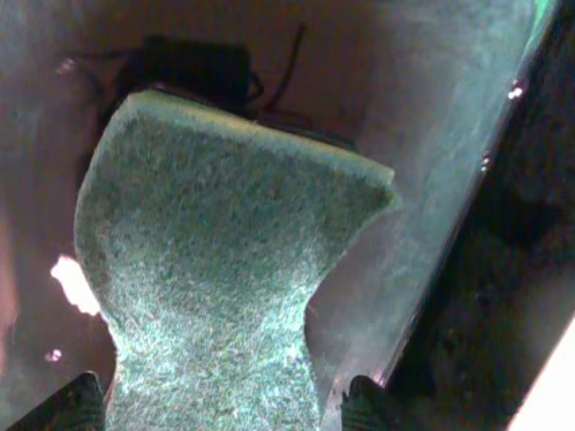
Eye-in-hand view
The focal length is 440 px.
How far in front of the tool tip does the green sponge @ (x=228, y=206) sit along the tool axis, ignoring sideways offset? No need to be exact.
approx. 0.02 m
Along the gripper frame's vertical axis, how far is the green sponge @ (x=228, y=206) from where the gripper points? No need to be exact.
up: 0.04 m
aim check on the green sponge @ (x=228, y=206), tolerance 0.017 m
no
